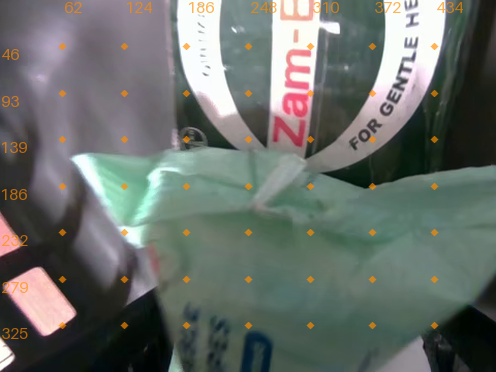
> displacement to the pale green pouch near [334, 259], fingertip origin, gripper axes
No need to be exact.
Reaching the pale green pouch near [334, 259] means the fingers travel 0.01 m right, 0.04 m up and 0.03 m back.
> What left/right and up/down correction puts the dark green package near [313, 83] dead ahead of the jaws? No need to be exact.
The horizontal and vertical correction to target the dark green package near [313, 83] is 0.00 m right and 0.06 m up.
